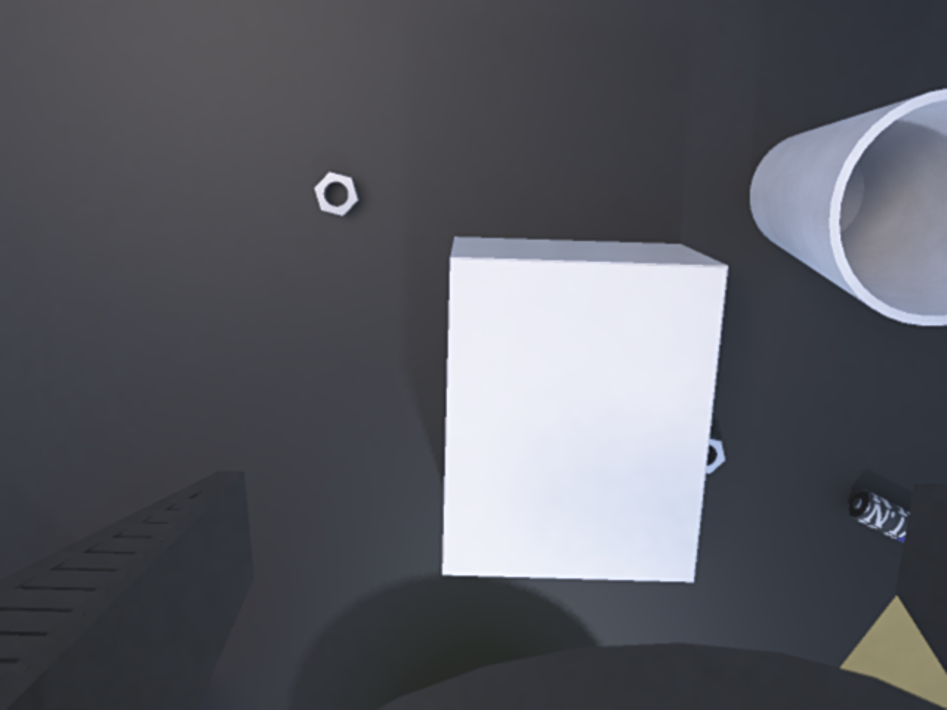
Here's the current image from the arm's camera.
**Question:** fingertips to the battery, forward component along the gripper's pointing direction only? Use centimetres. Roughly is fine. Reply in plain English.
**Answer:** Roughly 23 centimetres ahead of the tips.

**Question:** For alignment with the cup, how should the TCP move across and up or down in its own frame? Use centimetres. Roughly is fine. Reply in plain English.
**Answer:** Correction is 14 centimetres to the right and 2 centimetres up.

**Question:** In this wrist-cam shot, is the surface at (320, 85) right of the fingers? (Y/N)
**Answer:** N

